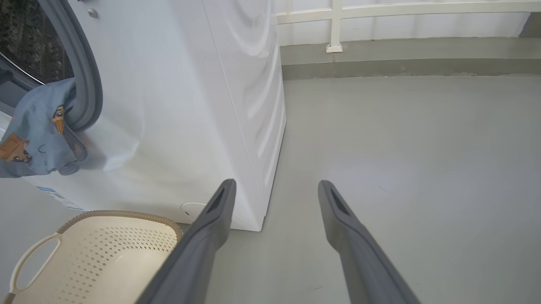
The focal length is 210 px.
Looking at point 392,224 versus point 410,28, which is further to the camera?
point 410,28

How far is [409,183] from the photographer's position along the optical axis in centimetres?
48.6

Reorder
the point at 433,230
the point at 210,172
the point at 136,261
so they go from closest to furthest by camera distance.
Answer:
the point at 210,172 < the point at 433,230 < the point at 136,261

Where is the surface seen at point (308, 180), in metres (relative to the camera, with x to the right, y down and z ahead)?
(0.099, 0.076, 0.537)

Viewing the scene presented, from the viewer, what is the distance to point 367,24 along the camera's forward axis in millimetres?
906

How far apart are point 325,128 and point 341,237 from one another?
62.6 cm

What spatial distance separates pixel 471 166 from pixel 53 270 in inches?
36.04

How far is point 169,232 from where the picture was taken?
0.369 m

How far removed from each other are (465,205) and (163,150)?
59.2 cm

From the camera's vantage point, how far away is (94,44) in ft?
0.667

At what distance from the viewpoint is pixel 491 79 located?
72.9 centimetres

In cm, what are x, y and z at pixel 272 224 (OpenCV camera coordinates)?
(0.6, 16.5, 46.8)

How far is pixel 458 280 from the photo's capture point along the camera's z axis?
0.338 meters

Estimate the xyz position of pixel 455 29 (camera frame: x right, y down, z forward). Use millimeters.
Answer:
(807, -534, 856)

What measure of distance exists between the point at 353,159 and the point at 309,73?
18.88 inches

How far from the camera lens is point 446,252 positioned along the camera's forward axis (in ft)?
1.221

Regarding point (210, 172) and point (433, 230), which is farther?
point (433, 230)

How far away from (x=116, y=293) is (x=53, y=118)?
1.197ft

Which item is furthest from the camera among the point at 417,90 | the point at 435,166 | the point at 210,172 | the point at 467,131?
the point at 417,90

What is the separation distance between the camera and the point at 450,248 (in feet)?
1.230

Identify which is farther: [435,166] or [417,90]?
[417,90]

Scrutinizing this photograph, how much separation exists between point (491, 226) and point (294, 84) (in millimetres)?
761

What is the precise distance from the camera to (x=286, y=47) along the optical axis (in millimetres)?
1021
